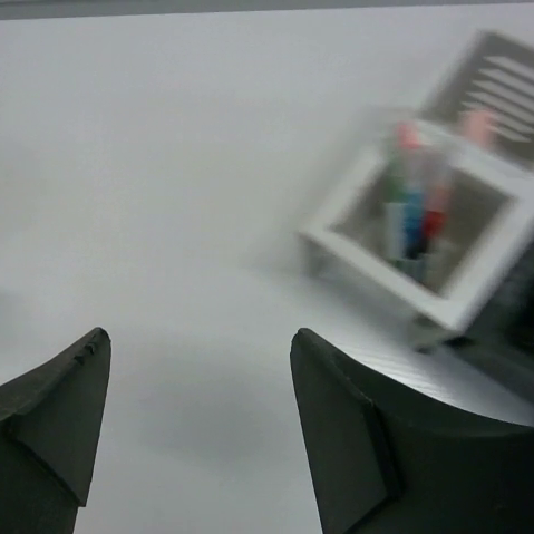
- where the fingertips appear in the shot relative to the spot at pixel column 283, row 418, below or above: Above
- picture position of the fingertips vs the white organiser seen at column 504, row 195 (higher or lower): Lower
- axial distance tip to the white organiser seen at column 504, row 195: 0.12 m
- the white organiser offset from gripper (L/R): Right by 0.18 m
